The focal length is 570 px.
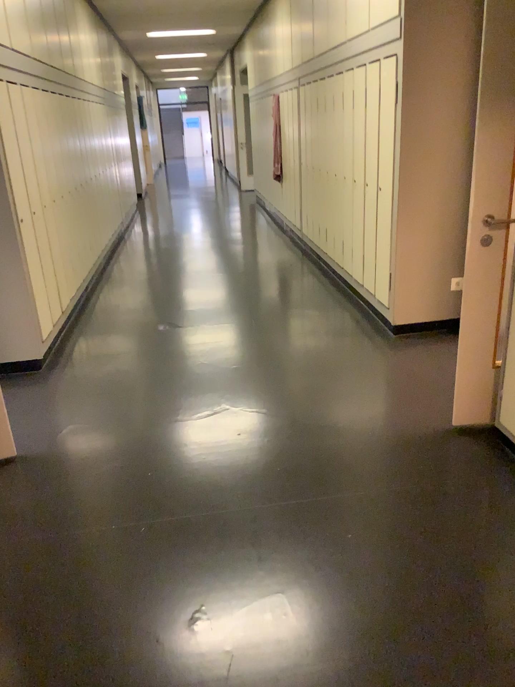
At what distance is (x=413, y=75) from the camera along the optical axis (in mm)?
3359

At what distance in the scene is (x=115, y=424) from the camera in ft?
9.92

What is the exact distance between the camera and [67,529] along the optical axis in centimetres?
223

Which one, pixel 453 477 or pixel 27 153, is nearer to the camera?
pixel 453 477

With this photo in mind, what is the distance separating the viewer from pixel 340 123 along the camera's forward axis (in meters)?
4.68

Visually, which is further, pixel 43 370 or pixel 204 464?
pixel 43 370

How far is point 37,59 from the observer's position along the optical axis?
169 inches

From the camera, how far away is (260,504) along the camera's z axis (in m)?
2.31

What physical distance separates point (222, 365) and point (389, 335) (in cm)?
119

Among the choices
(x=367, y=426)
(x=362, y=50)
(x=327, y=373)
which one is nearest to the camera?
(x=367, y=426)

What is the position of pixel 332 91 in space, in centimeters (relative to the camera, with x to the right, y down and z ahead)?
(64, -206, 478)

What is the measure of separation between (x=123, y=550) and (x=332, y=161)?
387 cm

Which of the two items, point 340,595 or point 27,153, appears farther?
point 27,153

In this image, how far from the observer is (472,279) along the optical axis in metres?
2.44

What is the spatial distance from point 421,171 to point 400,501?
7.22 feet

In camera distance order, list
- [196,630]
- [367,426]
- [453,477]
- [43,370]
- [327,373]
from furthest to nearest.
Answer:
1. [43,370]
2. [327,373]
3. [367,426]
4. [453,477]
5. [196,630]

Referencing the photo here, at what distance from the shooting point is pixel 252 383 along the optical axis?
11.1 ft

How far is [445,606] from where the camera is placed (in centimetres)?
179

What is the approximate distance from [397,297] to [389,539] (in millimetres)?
2097

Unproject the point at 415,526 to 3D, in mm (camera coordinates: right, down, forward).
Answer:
(599, 714, 2135)

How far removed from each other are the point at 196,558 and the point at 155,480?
0.54 metres

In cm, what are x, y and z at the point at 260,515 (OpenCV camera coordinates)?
(2, 71, 225)

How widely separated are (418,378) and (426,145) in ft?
4.78
